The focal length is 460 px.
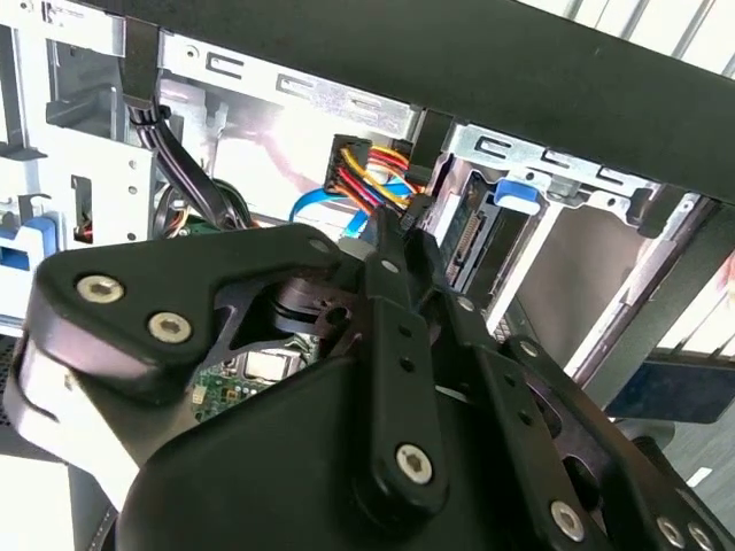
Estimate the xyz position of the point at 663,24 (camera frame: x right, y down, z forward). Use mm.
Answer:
(187, -155, 282)

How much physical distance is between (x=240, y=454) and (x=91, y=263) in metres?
0.042

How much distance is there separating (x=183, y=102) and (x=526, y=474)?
250mm

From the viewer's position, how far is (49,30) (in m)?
0.134

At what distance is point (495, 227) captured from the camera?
187 mm

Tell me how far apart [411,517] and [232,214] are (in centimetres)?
22.9

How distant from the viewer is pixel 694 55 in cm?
29.3

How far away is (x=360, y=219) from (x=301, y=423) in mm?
217

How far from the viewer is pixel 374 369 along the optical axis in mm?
82

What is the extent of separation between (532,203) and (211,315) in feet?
0.430

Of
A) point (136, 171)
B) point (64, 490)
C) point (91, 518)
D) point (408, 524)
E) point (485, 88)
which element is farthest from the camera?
point (91, 518)

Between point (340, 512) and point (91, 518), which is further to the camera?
point (91, 518)

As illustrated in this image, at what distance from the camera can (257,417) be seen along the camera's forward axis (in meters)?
0.072

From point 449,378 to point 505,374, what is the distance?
16 millimetres

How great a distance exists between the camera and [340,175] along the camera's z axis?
192mm

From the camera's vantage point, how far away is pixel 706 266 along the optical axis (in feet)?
0.570

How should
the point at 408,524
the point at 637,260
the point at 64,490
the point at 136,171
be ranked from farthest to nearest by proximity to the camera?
the point at 64,490, the point at 637,260, the point at 136,171, the point at 408,524

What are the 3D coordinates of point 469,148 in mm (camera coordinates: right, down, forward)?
(35, -42, 155)

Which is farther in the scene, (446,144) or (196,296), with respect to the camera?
(446,144)

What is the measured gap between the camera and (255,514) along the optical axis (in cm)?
5.8

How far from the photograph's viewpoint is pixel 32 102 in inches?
6.01

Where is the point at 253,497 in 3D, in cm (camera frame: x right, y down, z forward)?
(-1.5, 3.0, 6.0)

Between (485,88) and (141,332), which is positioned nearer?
(141,332)
